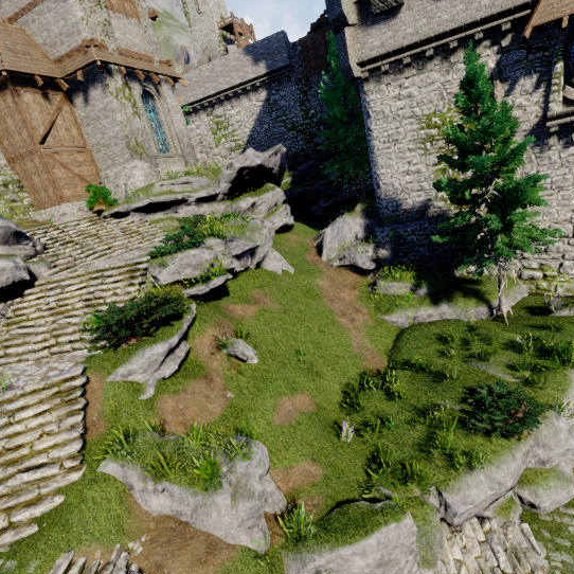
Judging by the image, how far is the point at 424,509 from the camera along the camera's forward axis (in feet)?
28.6

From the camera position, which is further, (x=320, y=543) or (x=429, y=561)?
(x=429, y=561)

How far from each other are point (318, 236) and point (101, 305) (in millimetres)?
15565

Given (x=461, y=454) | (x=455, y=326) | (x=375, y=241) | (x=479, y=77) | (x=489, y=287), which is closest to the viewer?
(x=461, y=454)

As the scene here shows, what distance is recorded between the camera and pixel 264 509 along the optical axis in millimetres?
8198

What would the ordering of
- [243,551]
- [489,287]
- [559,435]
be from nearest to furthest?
1. [243,551]
2. [559,435]
3. [489,287]

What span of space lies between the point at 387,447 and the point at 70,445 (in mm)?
8541

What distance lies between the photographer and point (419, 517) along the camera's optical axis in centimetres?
857

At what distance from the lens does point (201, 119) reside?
35.4 m

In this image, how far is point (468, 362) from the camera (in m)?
12.7

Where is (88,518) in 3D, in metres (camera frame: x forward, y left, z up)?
(6.79, 3.91, -4.57)

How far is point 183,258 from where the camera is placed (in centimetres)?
1241

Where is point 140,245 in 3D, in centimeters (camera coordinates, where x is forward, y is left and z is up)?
(1756, 746, 213)

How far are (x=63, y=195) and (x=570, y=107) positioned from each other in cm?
2564

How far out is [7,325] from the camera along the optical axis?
1217cm

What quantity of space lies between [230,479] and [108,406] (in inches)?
146

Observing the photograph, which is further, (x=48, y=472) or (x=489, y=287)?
(x=489, y=287)

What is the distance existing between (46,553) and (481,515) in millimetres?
11042

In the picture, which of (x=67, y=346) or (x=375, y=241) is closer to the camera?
(x=67, y=346)

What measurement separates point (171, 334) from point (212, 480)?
4187 millimetres

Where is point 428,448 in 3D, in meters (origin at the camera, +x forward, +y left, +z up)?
(10.00, -4.25, -4.85)

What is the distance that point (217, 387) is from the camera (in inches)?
414

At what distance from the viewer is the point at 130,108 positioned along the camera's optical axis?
2012 centimetres
